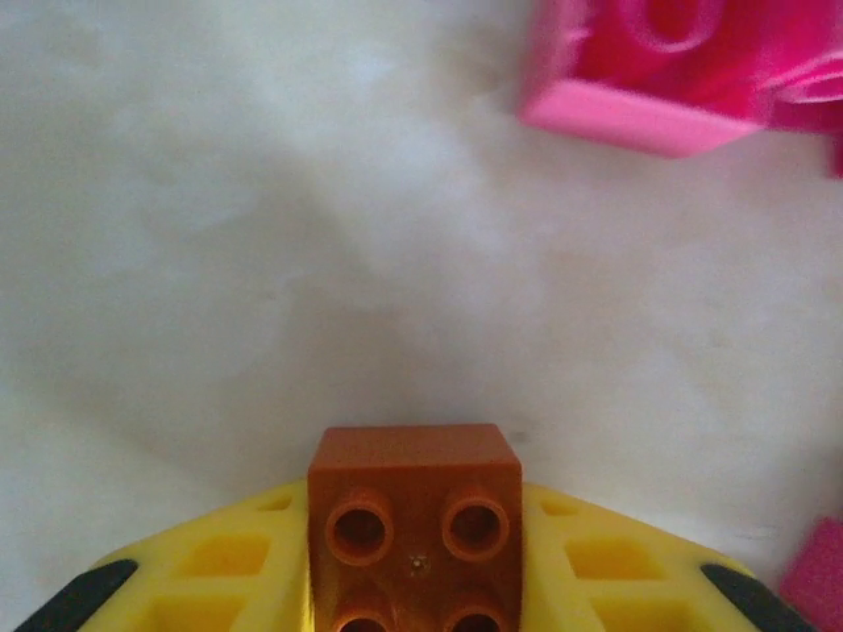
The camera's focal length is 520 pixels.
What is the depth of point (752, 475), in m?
0.106
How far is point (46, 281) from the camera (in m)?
0.089
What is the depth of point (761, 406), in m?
0.105
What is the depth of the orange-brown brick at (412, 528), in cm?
7.7
